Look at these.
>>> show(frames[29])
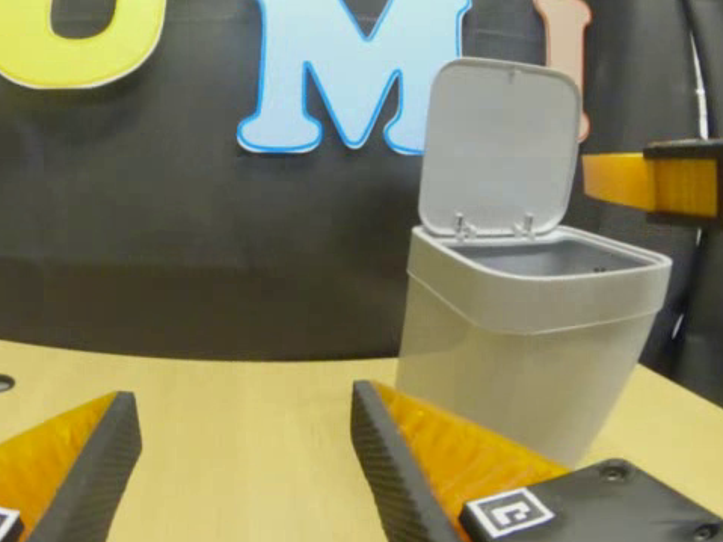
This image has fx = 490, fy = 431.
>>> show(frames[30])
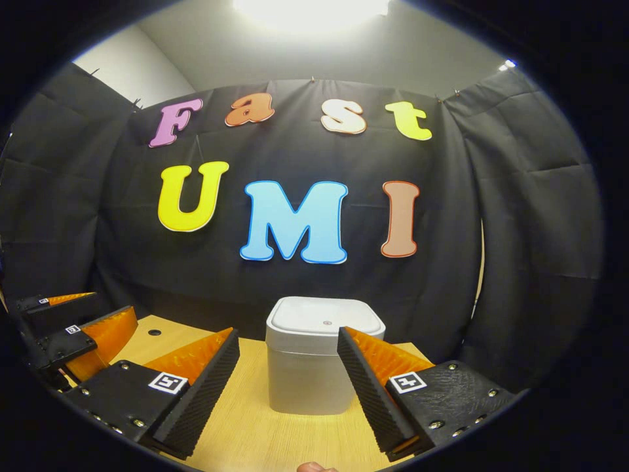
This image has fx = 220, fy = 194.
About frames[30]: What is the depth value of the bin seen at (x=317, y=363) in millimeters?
Roughly 261 millimeters from the viewpoint.
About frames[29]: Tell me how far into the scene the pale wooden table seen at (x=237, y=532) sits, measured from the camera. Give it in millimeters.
About 416 millimeters.
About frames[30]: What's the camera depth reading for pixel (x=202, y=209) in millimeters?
About 639 millimeters from the camera.
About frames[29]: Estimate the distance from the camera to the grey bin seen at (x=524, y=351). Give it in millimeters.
Approximately 386 millimeters.
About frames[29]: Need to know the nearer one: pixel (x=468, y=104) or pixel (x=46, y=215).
Looks like pixel (x=468, y=104).
